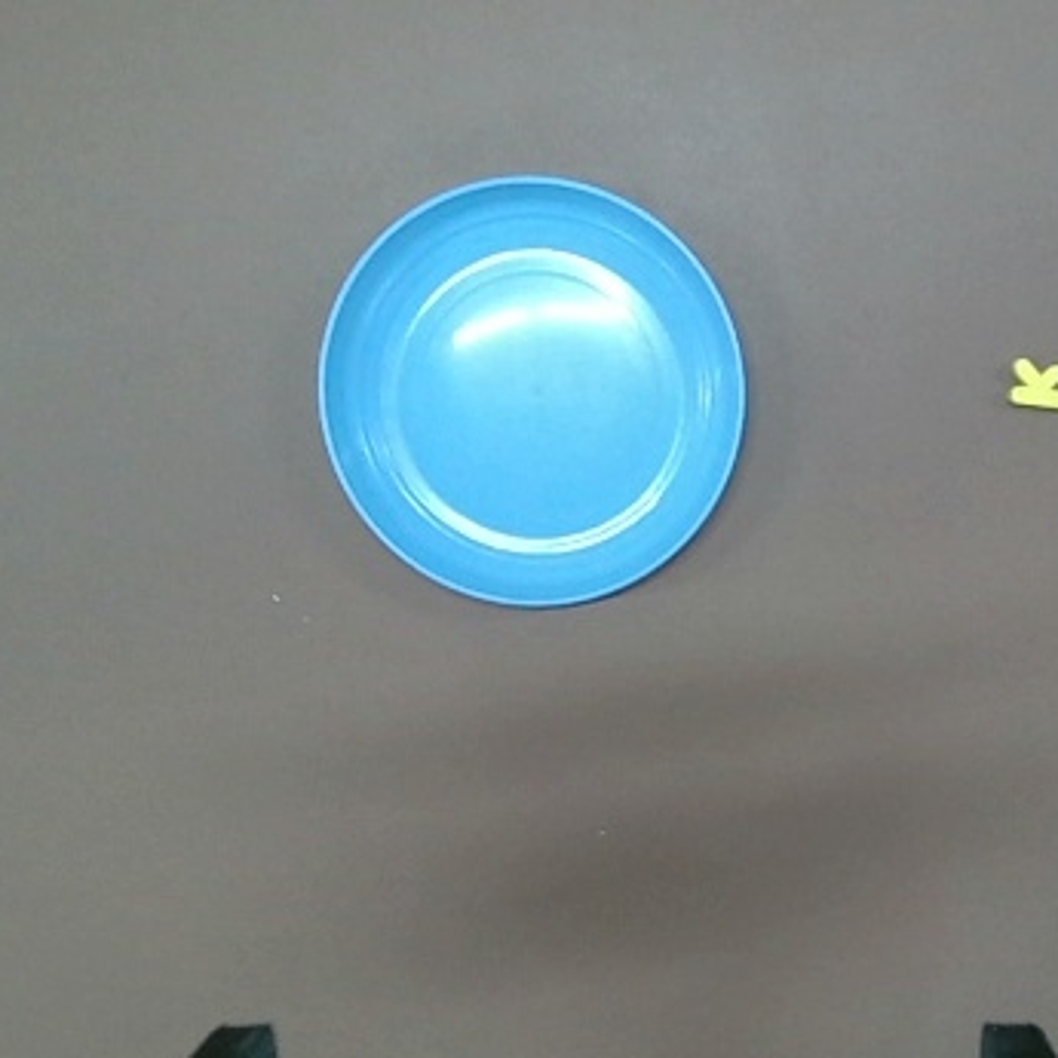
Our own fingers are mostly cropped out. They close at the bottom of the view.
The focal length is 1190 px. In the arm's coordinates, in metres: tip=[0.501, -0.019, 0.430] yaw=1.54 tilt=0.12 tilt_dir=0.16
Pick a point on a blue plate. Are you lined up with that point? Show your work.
Blue plate: at (535, 391)
Going straight down, the gripper lands at: (667, 559)
Error right in the picture: about -0.062 m
Error up in the picture: about 0.081 m
Picture right, in the arm's axes = (cos(yaw), sin(yaw)) = (cos(1.54), sin(1.54)) = (0.031, 1.000)
Picture up, in the arm's axes = (-sin(yaw), cos(yaw)) = (-1.000, 0.031)
Move = error right * picture right + error up * picture up = -0.062 * (0.031, 1.000) + 0.081 * (-1.000, 0.031) = (-0.083, -0.059) m
New position = tip + move = (0.501, -0.019) + (-0.083, -0.059) = (0.418, -0.078) m
Distance to move = sqrt((-0.083)^2 + (-0.059)^2) = 0.102 m
Lined up (within 0.02 m)? 0.102 >= 0.02, so no
